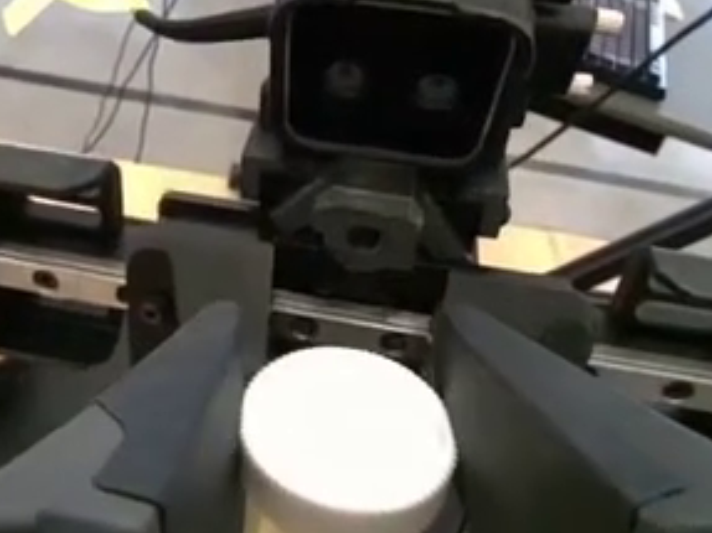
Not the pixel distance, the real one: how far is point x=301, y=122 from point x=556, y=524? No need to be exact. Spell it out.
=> four inches
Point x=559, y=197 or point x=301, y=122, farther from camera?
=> point x=559, y=197
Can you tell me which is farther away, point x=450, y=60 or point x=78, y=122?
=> point x=78, y=122
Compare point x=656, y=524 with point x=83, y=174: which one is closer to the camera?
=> point x=656, y=524
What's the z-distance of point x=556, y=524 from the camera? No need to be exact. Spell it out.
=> three inches
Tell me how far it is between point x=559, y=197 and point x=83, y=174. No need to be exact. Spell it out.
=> ninety-eight inches
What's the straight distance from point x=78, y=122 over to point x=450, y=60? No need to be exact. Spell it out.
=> eighty-seven inches
